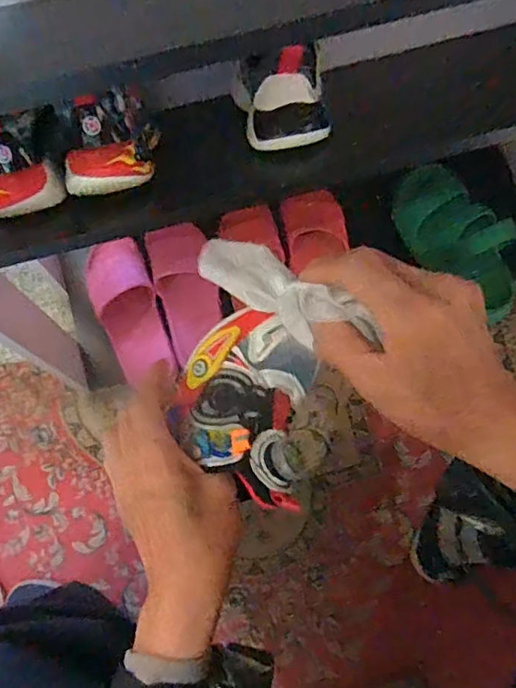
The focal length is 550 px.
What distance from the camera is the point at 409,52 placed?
31.24 inches

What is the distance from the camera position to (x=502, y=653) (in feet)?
2.244

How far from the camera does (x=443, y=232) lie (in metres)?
0.835

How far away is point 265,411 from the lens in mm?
366

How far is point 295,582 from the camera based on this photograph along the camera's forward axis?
0.763m

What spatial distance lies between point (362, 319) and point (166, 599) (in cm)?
19.5

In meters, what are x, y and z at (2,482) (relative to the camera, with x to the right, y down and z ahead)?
(-0.371, 0.204, 0.767)

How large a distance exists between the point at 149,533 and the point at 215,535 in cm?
4.1

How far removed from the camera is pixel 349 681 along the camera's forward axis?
2.338ft

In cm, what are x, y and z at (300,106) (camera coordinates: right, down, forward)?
(3.4, -19.7, 48.7)

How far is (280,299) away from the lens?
317mm

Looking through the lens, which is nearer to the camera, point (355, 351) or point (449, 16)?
point (355, 351)

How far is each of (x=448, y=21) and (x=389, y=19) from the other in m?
0.074

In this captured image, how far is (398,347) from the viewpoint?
0.277 meters

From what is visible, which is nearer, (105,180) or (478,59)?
(105,180)

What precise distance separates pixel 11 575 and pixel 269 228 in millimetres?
615

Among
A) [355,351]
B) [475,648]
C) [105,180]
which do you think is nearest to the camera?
[355,351]

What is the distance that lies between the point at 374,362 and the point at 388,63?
0.665 metres

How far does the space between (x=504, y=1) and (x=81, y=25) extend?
1.606 feet

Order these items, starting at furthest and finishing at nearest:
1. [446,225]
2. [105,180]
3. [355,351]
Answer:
[446,225] → [105,180] → [355,351]

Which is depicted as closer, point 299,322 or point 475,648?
point 299,322

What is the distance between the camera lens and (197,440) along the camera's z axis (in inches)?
13.71

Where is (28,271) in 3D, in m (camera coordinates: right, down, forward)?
(-0.357, -0.106, 0.846)
